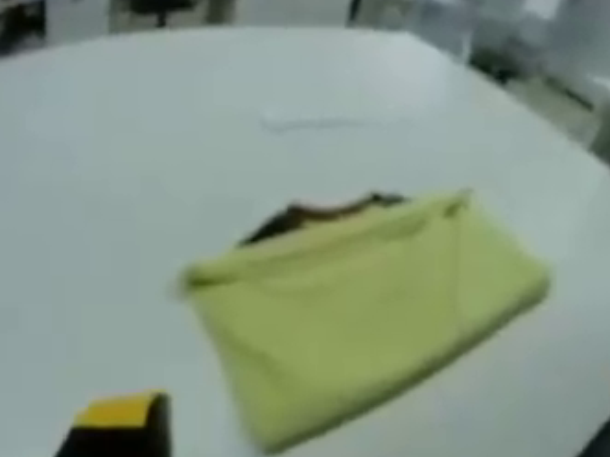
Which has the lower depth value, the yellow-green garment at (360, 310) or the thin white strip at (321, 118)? That's the yellow-green garment.
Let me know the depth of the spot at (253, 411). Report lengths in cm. That's 26.7 centimetres.
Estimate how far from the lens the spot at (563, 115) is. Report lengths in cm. The spot at (563, 115) sits about 316.9 centimetres away.
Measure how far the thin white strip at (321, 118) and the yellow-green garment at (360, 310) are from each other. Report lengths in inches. It's about 15.2 inches.
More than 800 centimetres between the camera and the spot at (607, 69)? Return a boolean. False
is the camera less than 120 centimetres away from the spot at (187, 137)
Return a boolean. True
